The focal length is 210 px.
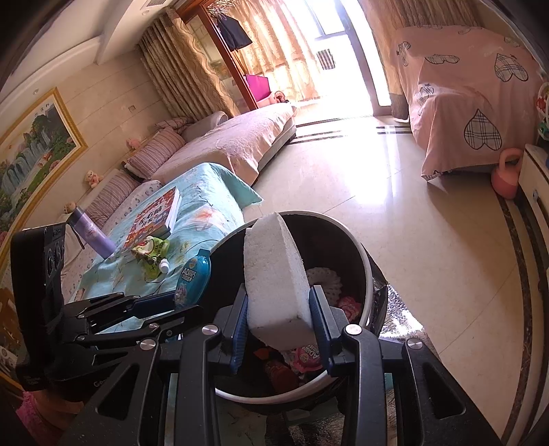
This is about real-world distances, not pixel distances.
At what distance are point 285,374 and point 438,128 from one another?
965 mm

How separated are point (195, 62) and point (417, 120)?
7.556 feet

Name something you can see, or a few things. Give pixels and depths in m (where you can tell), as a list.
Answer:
- chunky white foam block [275,281]: 0.105 m
- purple bottle [91,233]

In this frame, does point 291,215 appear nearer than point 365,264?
No

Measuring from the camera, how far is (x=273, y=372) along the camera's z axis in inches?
8.38

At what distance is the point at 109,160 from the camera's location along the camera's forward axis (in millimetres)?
1839

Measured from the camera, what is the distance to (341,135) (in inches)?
62.88

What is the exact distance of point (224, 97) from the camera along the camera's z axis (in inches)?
78.61

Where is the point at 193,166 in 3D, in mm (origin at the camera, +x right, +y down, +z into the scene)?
(-623, -504, 1393)

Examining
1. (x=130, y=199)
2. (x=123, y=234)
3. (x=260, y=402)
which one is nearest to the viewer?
(x=260, y=402)

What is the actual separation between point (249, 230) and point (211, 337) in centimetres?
8.2

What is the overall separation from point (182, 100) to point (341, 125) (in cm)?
205.3

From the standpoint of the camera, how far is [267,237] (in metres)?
0.129

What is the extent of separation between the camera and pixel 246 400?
0.116m

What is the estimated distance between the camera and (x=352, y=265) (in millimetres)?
197

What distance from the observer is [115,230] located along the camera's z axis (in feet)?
2.178

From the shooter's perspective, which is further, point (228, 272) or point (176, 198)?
point (176, 198)

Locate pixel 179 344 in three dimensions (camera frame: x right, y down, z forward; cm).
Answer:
(-4.0, 4.4, 7.0)
